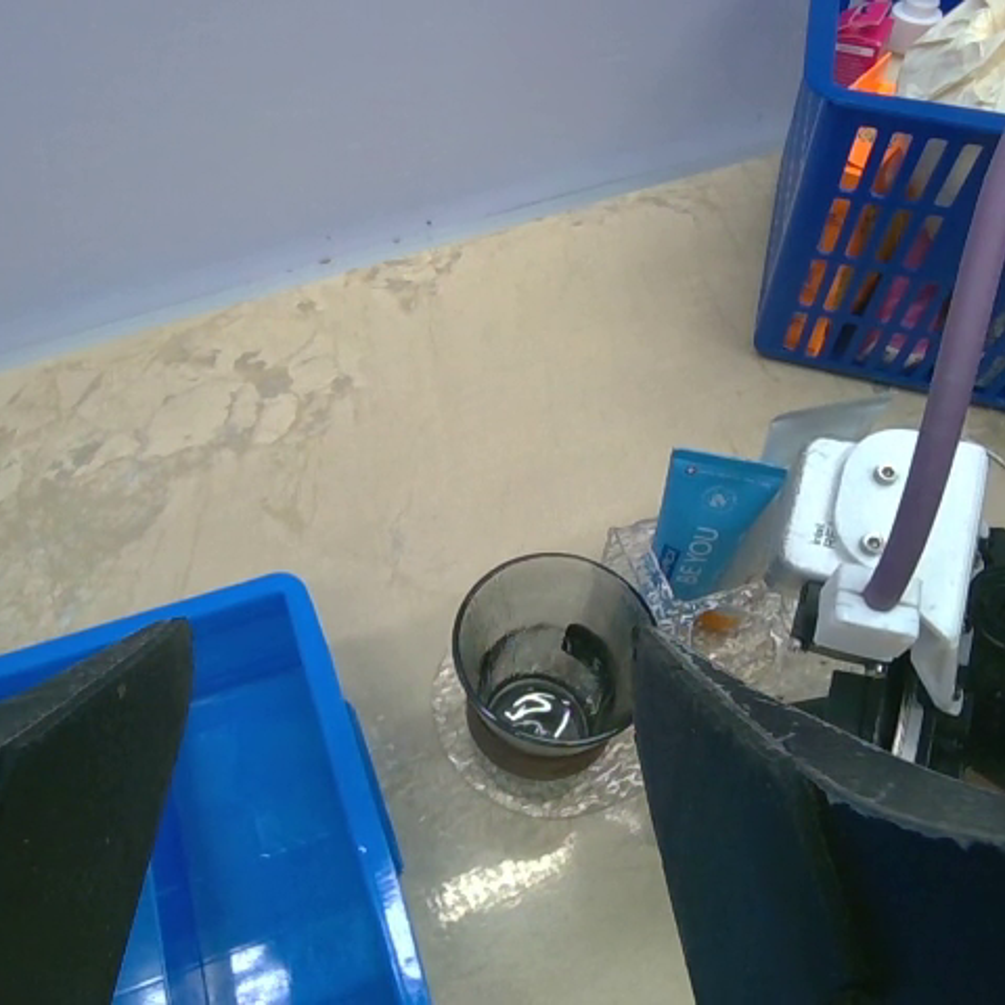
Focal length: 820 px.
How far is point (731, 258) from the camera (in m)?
0.614
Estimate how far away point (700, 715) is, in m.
0.107
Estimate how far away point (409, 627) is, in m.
0.448
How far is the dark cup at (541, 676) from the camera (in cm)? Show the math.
Real size ~ 9.4 cm
Opposite edges: (520, 773), (568, 556)
Apparent size = sqrt((568 - 520)**2 + (773 - 556)**2) = 222 px
Distance from the camera = focal length * real size / apparent size = 820 * 9.4 / 222 = 34.7 cm
